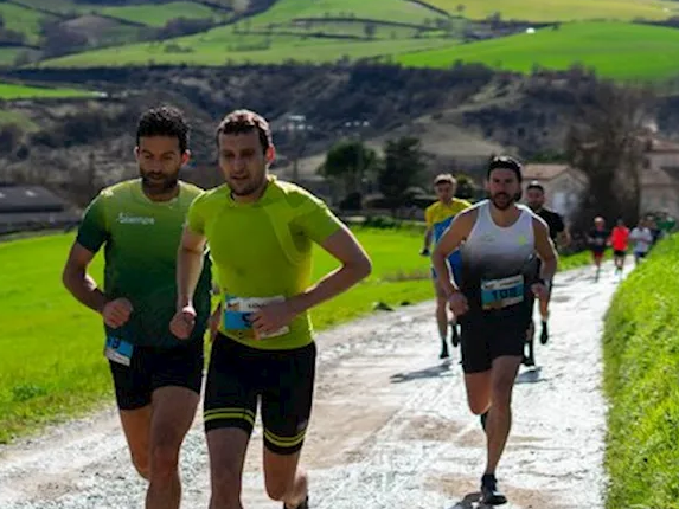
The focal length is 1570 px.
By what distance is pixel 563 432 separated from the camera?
14.0 m

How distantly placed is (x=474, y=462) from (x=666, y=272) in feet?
49.1

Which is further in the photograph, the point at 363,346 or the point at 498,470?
the point at 363,346

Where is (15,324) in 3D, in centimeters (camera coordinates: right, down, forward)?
(-880, 192, 4256)

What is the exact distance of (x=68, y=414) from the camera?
53.5 feet

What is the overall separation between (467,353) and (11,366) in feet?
48.3

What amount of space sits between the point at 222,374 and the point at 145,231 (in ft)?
3.91

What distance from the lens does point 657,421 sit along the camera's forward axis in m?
11.2

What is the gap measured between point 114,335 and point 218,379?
1.09 metres

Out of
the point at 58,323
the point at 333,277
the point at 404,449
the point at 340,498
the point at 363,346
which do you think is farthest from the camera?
the point at 58,323

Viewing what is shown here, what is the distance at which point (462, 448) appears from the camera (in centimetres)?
1318

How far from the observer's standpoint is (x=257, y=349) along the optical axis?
785cm

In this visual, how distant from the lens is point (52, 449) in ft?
45.8

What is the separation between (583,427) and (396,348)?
8631 mm

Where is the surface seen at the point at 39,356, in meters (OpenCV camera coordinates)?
(-5.11, 1.75, 26.65)

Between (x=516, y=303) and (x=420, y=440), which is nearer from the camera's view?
(x=516, y=303)

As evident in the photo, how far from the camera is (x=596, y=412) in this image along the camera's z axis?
15209mm

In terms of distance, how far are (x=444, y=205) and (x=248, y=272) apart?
1151cm

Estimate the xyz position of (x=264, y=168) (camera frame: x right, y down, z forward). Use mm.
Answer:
(-362, -416, 7603)

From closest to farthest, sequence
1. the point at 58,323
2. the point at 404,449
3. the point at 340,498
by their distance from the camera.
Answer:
the point at 340,498
the point at 404,449
the point at 58,323

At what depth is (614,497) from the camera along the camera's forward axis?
34.0 ft

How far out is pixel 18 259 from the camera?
72136 mm

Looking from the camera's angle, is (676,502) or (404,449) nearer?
(676,502)
